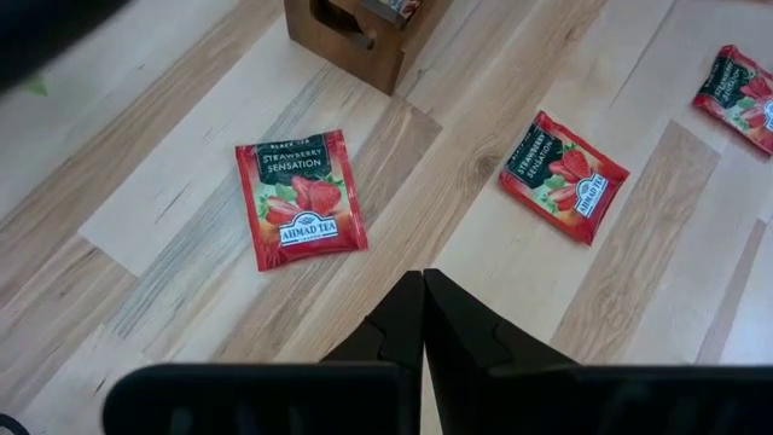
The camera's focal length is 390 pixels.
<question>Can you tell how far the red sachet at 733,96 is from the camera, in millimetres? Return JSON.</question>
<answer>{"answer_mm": 291}</answer>
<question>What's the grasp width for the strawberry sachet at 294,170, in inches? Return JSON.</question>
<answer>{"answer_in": 2.4}</answer>
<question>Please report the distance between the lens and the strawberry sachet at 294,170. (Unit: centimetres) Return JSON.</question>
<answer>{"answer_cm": 23.2}</answer>
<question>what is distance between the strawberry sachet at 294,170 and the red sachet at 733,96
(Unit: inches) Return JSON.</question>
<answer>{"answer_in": 12.9}</answer>
